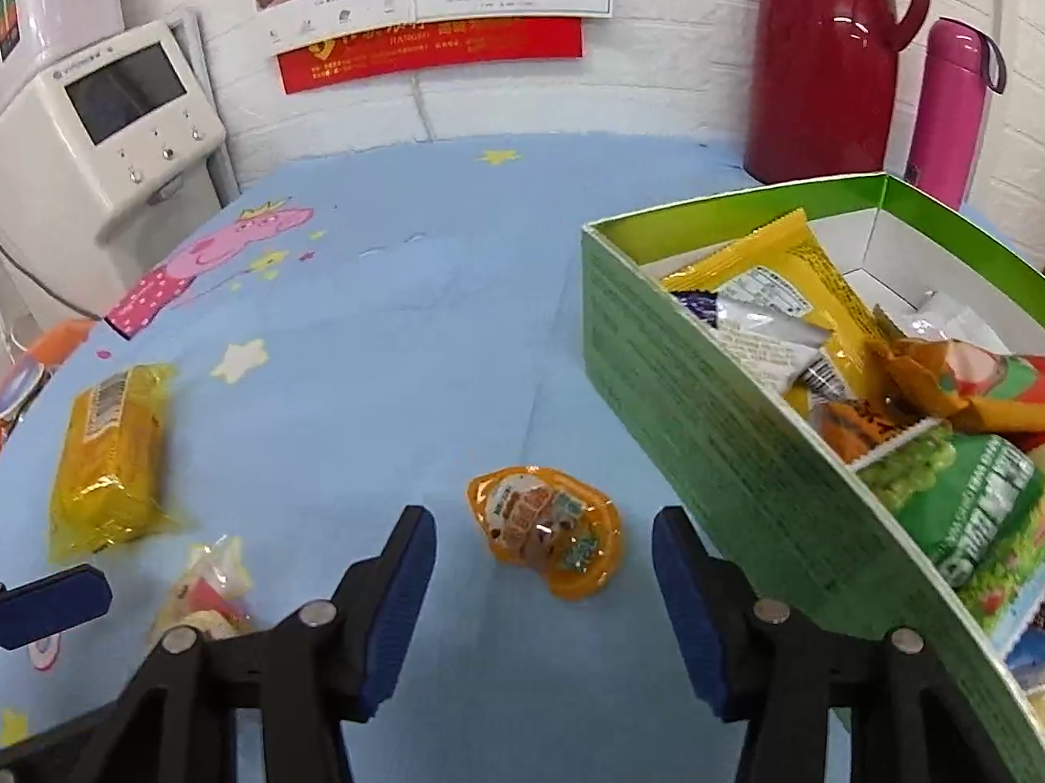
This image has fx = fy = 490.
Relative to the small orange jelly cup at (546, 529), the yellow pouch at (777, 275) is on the right in the image.
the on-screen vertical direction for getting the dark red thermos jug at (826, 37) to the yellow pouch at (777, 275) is down
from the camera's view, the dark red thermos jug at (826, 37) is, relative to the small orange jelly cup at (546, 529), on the right.
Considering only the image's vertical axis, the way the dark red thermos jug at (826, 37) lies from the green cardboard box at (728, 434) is up.
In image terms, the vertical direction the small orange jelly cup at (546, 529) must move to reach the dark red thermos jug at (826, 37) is up.
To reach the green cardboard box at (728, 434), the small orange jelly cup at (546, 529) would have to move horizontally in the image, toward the right.
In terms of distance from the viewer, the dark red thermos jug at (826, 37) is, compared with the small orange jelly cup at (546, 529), farther.
